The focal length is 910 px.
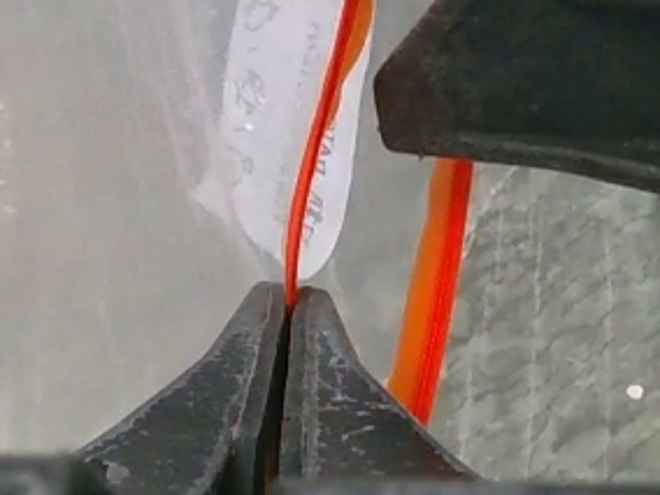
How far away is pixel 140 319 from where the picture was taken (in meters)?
0.392

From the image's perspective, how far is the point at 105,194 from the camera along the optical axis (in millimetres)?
405

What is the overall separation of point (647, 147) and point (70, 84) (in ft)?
1.144

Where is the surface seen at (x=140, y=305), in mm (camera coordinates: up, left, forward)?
(-25, 81, 393)

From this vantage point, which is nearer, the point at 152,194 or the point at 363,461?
the point at 363,461

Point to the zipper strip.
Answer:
(331,101)

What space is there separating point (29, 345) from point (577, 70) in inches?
12.56

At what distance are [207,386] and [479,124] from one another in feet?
0.166

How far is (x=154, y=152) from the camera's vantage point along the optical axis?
411 millimetres

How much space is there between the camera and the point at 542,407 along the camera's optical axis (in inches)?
15.84

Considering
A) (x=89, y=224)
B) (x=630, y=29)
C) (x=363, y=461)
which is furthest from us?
(x=89, y=224)

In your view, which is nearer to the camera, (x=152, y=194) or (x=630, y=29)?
(x=630, y=29)

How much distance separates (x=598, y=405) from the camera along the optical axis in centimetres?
40.6

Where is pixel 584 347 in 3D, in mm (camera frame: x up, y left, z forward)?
(-45, -115, 412)

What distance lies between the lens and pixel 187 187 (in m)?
0.409

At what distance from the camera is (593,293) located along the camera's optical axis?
0.420 m

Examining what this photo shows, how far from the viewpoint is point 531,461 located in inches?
15.57

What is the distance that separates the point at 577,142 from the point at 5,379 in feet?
1.040
